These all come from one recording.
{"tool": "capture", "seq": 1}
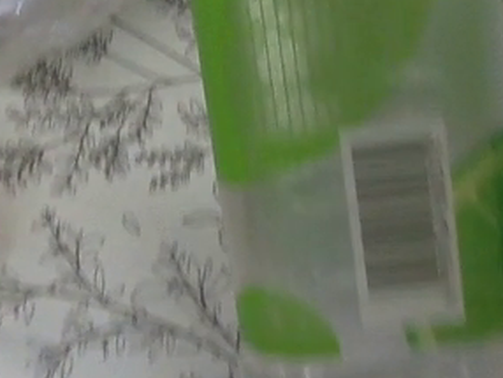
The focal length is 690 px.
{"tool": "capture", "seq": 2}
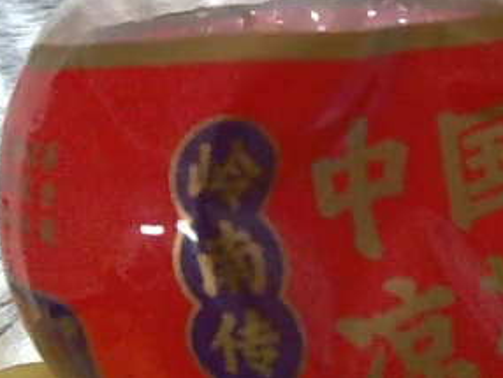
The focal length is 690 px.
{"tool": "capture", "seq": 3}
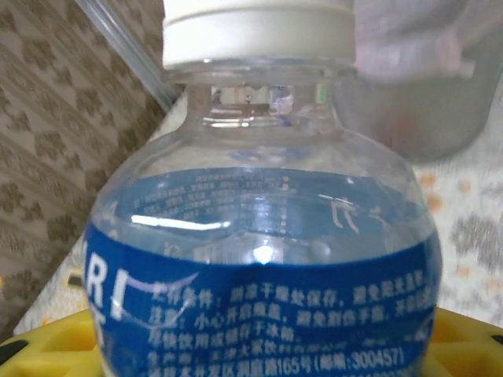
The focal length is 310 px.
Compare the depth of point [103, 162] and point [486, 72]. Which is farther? Farther: point [103, 162]
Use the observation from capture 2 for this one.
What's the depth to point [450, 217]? Looks like 6.2 cm.
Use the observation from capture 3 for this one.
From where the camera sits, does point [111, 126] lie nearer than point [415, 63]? No.
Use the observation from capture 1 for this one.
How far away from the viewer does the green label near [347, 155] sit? 11.0 cm or so.
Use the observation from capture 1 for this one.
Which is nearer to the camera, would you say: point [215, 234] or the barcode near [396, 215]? The barcode near [396, 215] is nearer the lens.
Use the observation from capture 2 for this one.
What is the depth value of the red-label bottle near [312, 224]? 6.2 cm from the camera.
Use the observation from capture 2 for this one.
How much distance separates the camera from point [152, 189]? The depth is 6.4 cm.
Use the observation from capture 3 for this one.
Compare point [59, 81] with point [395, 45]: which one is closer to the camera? Point [395, 45].
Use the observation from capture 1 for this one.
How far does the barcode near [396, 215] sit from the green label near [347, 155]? Around 1.3 cm, point to point.
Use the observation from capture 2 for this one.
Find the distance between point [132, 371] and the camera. I'd estimate 6.9 cm.
